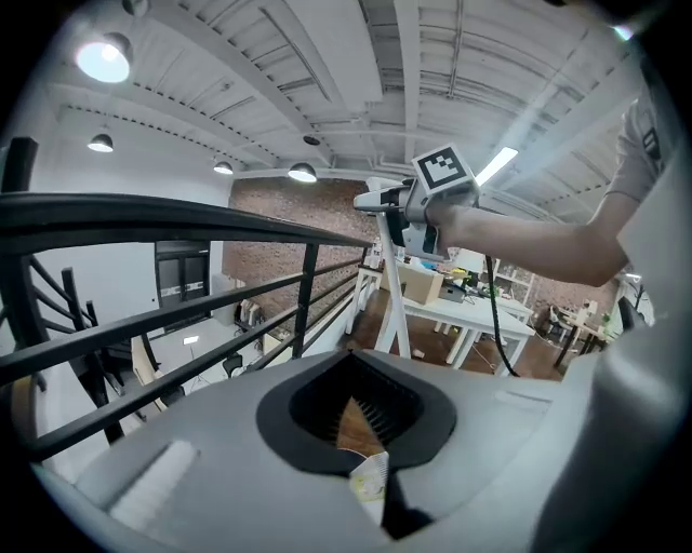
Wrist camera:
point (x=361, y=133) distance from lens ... 6.6 feet
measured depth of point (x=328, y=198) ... 12.8 feet
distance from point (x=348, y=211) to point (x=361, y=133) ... 6.2 feet
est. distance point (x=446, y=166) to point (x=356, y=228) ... 12.2 feet
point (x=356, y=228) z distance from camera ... 12.4 feet
